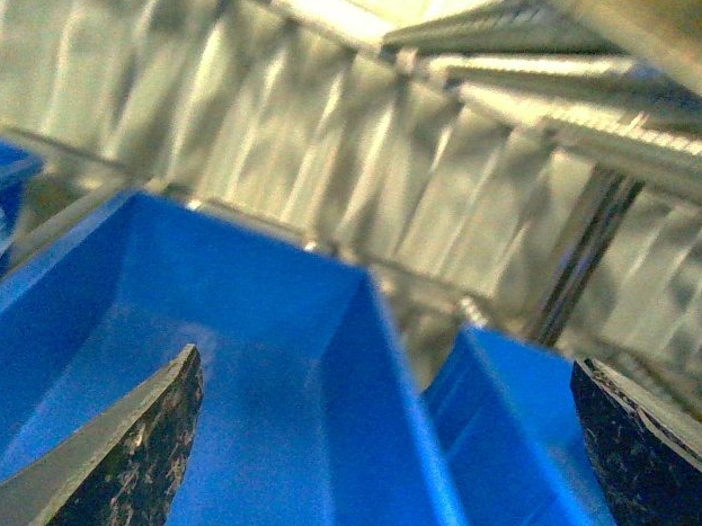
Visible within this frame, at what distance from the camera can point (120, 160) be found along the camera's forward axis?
3.295 feet

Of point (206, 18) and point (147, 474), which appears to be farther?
point (206, 18)

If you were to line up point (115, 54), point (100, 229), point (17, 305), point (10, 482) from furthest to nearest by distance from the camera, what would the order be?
point (115, 54), point (100, 229), point (17, 305), point (10, 482)

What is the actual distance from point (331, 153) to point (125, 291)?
593 millimetres

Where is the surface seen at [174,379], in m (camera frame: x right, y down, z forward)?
(-0.033, 0.022, 0.084)

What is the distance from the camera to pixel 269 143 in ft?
3.393

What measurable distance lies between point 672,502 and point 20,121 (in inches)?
47.18

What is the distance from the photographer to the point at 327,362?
668mm

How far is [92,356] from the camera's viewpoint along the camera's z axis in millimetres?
515

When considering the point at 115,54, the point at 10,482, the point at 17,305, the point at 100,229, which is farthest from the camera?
the point at 115,54

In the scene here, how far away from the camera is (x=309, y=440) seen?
1.831ft

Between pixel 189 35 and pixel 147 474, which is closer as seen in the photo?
pixel 147 474

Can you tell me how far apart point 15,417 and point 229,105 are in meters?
0.783

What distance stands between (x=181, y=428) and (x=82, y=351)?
1.688 feet

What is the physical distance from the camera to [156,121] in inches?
38.98

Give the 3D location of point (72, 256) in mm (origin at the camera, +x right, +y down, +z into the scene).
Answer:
(-266, -6, 423)

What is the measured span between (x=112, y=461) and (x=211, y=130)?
3.410ft

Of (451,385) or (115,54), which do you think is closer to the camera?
(451,385)

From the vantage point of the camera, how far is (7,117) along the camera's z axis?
934mm

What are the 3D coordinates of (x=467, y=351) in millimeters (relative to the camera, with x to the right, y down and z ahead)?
(152, 117, 585)

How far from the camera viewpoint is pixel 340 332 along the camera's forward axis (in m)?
0.667

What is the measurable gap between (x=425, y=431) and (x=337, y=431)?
0.200 metres

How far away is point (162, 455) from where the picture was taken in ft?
0.265
